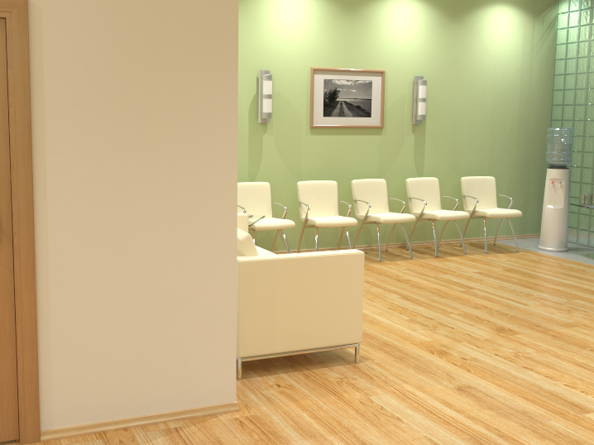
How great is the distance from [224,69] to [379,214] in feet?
16.9

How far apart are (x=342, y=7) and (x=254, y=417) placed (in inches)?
230

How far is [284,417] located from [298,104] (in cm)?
511

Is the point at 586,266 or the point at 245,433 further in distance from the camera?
the point at 586,266

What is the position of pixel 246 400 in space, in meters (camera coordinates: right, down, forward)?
(-0.29, 1.01, 4.15)

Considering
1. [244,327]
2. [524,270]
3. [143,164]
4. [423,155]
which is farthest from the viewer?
[423,155]

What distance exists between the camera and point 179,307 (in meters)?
3.79

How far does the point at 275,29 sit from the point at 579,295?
4206 mm

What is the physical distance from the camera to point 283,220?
7.87 meters

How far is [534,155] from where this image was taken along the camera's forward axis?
10.1 meters

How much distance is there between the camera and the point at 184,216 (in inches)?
147

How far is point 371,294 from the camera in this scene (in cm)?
678

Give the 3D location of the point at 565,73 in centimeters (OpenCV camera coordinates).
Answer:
(352, -197, 985)

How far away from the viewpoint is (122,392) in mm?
3715

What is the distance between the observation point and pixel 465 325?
5813 mm

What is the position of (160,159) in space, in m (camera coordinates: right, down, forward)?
(-0.68, -0.32, 3.64)

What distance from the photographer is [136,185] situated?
11.8 ft

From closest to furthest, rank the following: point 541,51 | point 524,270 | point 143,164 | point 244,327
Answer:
point 143,164 → point 244,327 → point 524,270 → point 541,51

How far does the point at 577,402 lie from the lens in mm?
4283

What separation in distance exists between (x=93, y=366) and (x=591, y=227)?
7.62 m

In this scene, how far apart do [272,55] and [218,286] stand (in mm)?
4891

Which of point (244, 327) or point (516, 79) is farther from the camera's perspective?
point (516, 79)

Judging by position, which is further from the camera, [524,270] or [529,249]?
[529,249]
